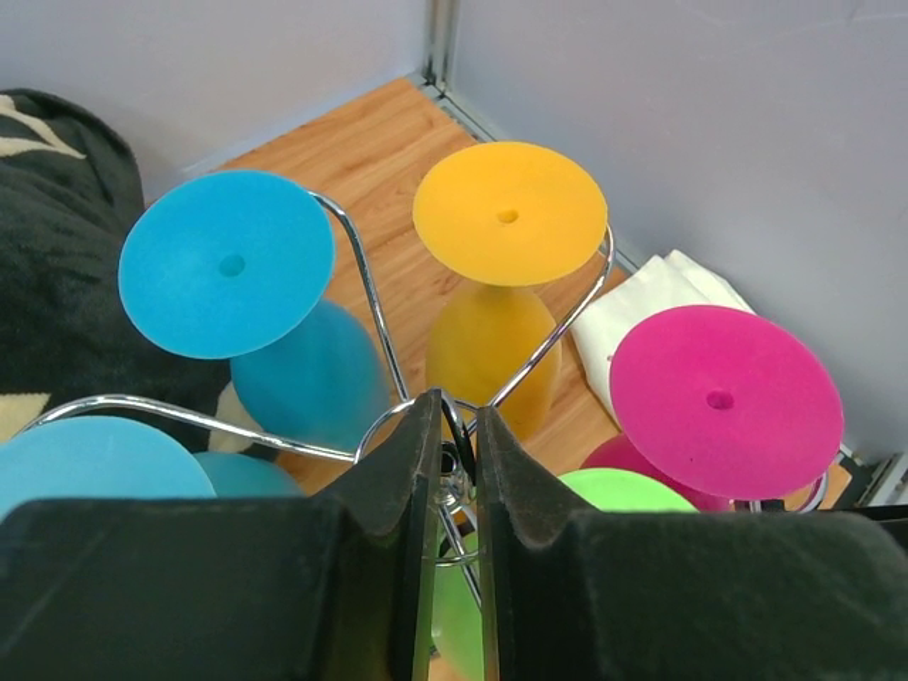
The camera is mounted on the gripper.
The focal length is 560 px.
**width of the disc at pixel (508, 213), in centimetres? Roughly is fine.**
7

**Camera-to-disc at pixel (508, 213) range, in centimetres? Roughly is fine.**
22

